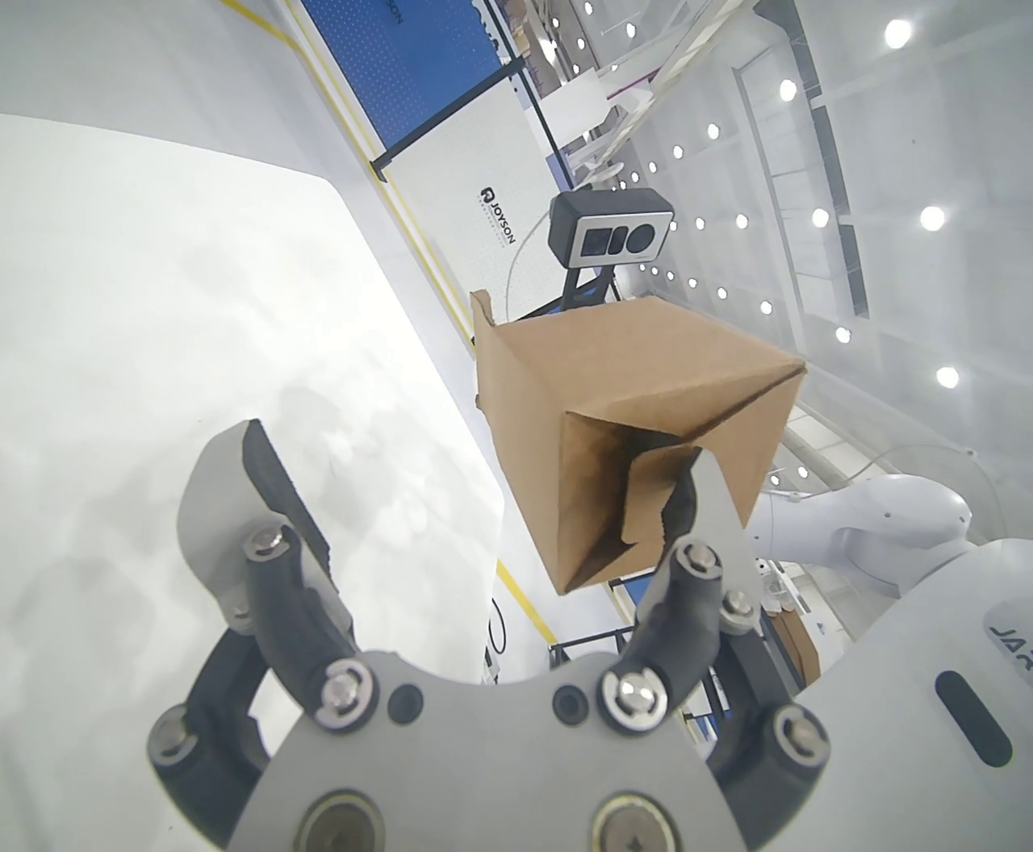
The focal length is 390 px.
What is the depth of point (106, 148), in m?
0.237
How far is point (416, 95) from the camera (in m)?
2.411
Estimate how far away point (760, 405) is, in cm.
11.7
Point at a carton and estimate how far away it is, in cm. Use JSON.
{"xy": [638, 380], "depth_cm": 11.4}
